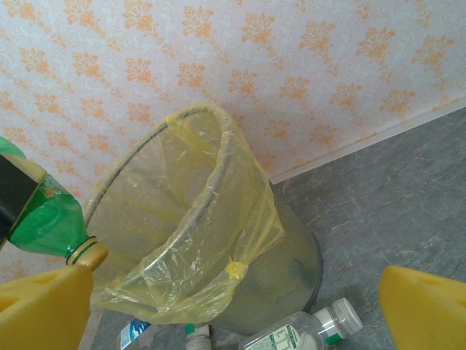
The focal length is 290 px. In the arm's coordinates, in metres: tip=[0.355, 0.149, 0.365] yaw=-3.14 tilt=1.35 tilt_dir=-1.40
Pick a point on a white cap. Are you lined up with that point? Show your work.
White cap: at (350, 324)
Where the gripper would land, going straight down: below the image
Gap right in the image: about -0.056 m
Gap up in the image: about 0.088 m
Image right, in the arm's axes = (cos(yaw), sin(yaw)) = (cos(-3.14), sin(-3.14)) = (-1.000, -0.002)
Image up, in the arm's axes = (-sin(yaw), cos(yaw)) = (0.002, -1.000)
Move = gap right * image right + gap up * image up = -0.056 * (-1.000, -0.002) + 0.088 * (0.002, -1.000) = (0.056, -0.088) m
New position = tip + move = (0.355, 0.149) + (0.056, -0.088) = (0.411, 0.061) m
Length of the move = sqrt(0.056^2 + (-0.088)^2) = 0.104 m
Lined up (within 0.02 m)? 0.104 >= 0.02, so no
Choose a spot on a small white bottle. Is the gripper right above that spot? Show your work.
Small white bottle: at (301, 331)
Where the gripper would land, going straight down: below the image
Gap right in the image: about -0.115 m
Gap up in the image: about 0.088 m
Image right, in the arm's axes = (cos(yaw), sin(yaw)) = (cos(-3.14), sin(-3.14)) = (-1.000, -0.002)
Image up, in the arm's axes = (-sin(yaw), cos(yaw)) = (0.002, -1.000)
Move = gap right * image right + gap up * image up = -0.115 * (-1.000, -0.002) + 0.088 * (0.002, -1.000) = (0.115, -0.088) m
New position = tip + move = (0.355, 0.149) + (0.115, -0.088) = (0.470, 0.061) m
Length of the move = sqrt(0.115^2 + (-0.088)^2) = 0.145 m
Lined up (within 0.02 m)? 0.145 >= 0.02, so no
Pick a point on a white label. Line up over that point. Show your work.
White label: at (282, 339)
Where the gripper would land, going straight down: below the image
Gap right in the image: about -0.140 m
Gap up in the image: about 0.081 m
Image right, in the arm's axes = (cos(yaw), sin(yaw)) = (cos(-3.14), sin(-3.14)) = (-1.000, -0.002)
Image up, in the arm's axes = (-sin(yaw), cos(yaw)) = (0.002, -1.000)
Move = gap right * image right + gap up * image up = -0.140 * (-1.000, -0.002) + 0.081 * (0.002, -1.000) = (0.140, -0.081) m
New position = tip + move = (0.355, 0.149) + (0.140, -0.081) = (0.495, 0.068) m
Length of the move = sqrt(0.140^2 + (-0.081)^2) = 0.162 m
Lined up before moving (within 0.02 m)? 0.162 >= 0.02, so no
